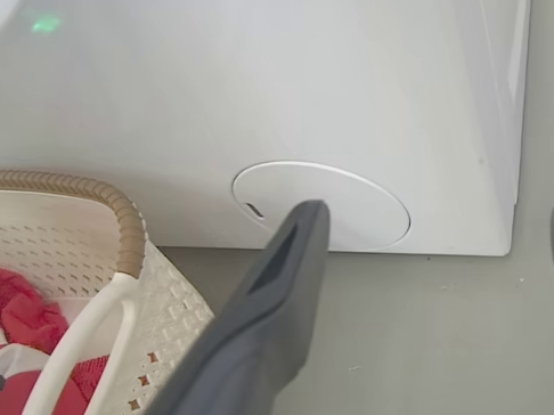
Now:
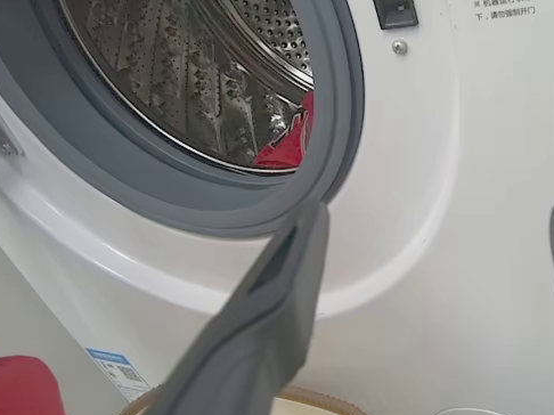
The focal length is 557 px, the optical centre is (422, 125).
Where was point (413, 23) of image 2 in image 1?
out of view
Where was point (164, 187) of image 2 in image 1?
out of view
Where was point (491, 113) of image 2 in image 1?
out of view
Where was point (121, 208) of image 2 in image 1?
out of view
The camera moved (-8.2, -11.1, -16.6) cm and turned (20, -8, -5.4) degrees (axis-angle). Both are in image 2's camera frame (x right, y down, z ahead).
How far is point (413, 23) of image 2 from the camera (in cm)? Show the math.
Same point in image 1: out of view, so can't triangulate
Estimated depth ≈ 29.4 cm
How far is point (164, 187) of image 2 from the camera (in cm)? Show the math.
Same point in image 1: out of view, so can't triangulate
Estimated depth ≈ 47.5 cm
